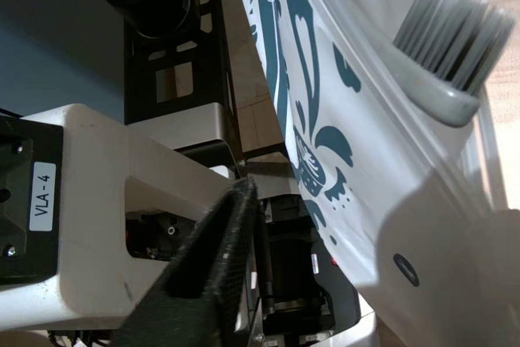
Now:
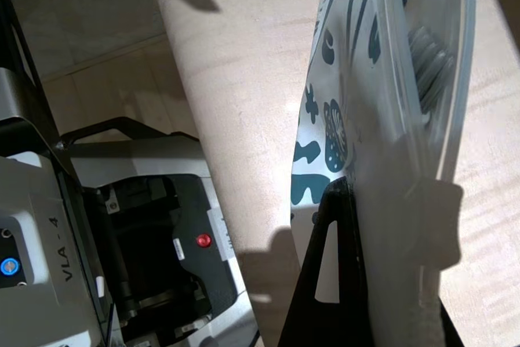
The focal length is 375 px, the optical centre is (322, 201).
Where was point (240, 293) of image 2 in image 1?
[363, 316]
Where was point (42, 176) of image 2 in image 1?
[228, 185]
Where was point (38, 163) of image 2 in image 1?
[227, 175]
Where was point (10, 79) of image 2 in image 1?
[220, 111]
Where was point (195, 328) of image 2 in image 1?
[317, 340]
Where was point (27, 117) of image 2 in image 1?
[225, 139]
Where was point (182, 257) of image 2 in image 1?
[316, 272]
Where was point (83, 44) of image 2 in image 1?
[265, 81]
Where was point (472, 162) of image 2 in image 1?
out of view
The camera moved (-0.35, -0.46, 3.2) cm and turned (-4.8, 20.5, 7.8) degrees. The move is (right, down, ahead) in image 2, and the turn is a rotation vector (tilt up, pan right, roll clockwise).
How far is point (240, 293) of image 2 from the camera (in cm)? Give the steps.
Same point in image 1: (363, 316)
Lens distortion: small
With the camera's turn undone = (363, 316) rotated by (4.8, -20.5, -7.8) degrees = (241, 287)
Shift in y = 287 - 293 = -6 px, too small to triangulate
Depth by eye ≈ 72.6 cm
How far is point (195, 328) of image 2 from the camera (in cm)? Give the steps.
Same point in image 1: (317, 340)
Lens distortion: small
With the camera's turn undone = (317, 340) rotated by (4.8, -20.5, -7.8) degrees = (197, 321)
Shift in y = 321 - 328 = -7 px, too small to triangulate
Depth by eye ≈ 79.4 cm
